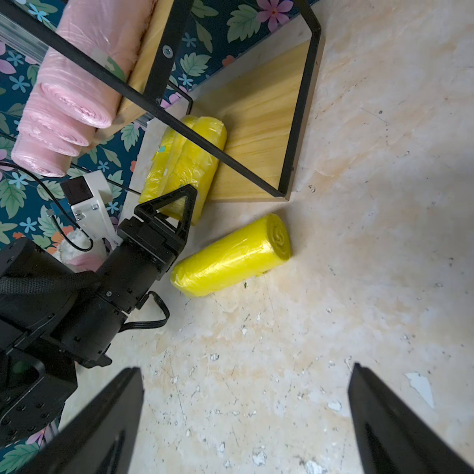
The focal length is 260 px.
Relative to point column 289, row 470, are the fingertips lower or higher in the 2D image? Higher
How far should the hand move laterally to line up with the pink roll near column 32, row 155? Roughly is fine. 9 in left
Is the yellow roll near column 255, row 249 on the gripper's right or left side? Right
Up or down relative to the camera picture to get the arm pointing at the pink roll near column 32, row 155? Up
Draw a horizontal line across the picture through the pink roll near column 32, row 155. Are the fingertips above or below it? Below
